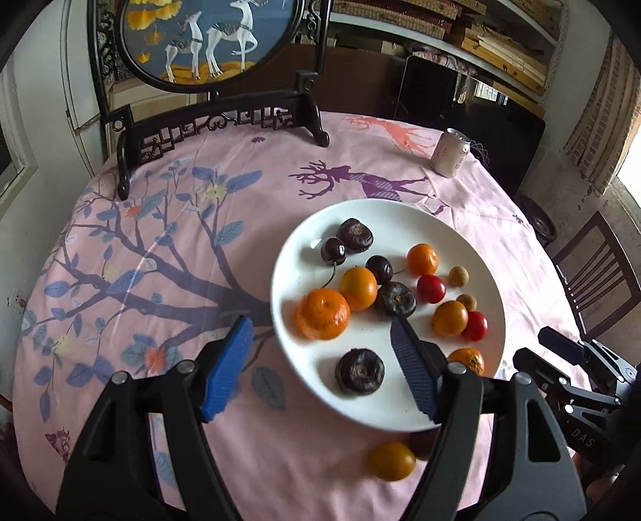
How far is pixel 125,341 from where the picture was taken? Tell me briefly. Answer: Maybe 17.9 cm.
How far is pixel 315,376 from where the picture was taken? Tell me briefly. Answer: Maybe 17.2 cm.
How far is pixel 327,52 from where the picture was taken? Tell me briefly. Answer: Maybe 78.9 cm.
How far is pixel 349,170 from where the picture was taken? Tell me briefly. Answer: Maybe 38.6 cm.
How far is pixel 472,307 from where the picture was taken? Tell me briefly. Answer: Maybe 22.4 cm.
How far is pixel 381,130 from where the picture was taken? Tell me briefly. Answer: Maybe 52.1 cm.
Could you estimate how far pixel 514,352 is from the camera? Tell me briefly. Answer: 21.8 cm.
